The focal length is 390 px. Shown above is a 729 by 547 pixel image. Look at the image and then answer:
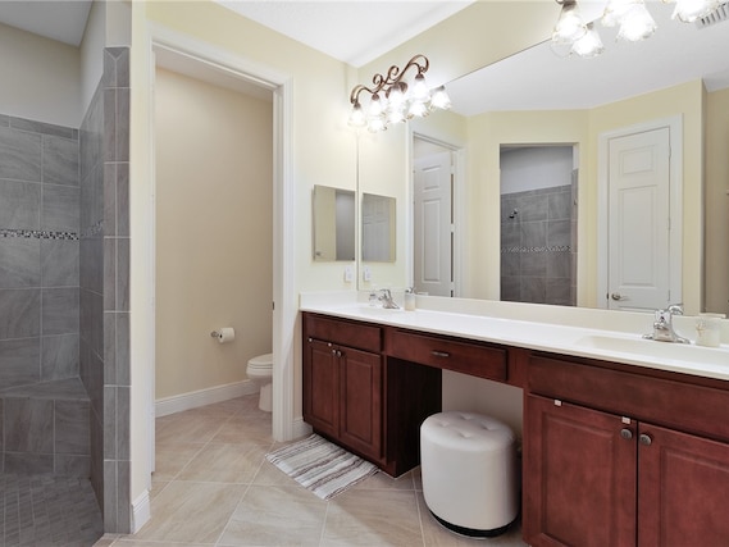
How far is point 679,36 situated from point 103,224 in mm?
2374

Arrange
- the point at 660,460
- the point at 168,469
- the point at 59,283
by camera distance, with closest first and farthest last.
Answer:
the point at 660,460, the point at 168,469, the point at 59,283

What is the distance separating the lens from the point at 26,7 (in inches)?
84.4

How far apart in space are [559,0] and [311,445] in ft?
8.19

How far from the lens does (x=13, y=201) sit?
7.57 ft

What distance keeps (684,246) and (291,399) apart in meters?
2.09

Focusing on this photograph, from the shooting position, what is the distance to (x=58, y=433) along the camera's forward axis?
81.5 inches

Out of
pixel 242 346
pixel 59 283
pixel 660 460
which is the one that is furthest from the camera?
pixel 242 346

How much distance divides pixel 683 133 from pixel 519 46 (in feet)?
2.81

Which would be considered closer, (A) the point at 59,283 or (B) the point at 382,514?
(B) the point at 382,514

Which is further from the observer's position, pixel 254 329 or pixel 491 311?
pixel 254 329

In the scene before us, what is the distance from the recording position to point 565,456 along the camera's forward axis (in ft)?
4.44

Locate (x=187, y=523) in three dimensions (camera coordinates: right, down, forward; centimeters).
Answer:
(-76, 107, 164)

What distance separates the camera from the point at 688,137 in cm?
152

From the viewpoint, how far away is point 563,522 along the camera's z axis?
1.36 m

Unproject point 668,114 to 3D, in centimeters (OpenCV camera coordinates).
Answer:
(117, -61, 156)

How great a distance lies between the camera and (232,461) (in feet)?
7.06

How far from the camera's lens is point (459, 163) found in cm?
225

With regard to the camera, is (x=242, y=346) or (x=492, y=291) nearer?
(x=492, y=291)

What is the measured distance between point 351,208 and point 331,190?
0.68 feet

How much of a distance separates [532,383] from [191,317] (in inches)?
96.4

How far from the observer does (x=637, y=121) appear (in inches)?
64.2

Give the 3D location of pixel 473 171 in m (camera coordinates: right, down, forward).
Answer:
(0.59, -0.56, 2.17)
